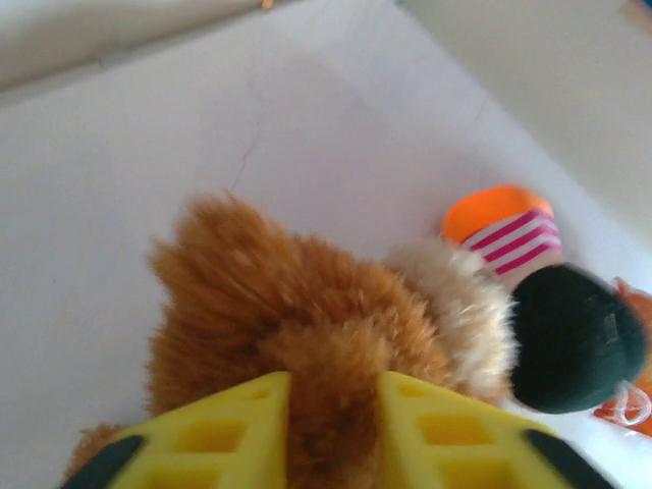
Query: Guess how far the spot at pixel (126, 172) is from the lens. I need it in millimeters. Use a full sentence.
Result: The distance from the camera to the spot at pixel (126, 172) is 281mm.
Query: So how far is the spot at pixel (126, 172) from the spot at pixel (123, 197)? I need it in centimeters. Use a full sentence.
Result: The segment joining the spot at pixel (126, 172) and the spot at pixel (123, 197) has a length of 2.0cm.
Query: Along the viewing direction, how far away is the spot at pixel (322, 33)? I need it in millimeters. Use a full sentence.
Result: The estimated depth of the spot at pixel (322, 33) from the camera is 405mm.
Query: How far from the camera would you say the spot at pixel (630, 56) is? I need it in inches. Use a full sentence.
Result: Seen from the camera, the spot at pixel (630, 56) lies at a depth of 16.2in.
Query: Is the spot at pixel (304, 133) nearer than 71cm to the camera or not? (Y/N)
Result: Y.
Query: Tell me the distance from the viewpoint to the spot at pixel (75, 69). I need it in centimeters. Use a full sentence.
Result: In this image, the depth of the spot at pixel (75, 69) is roughly 30.5cm.
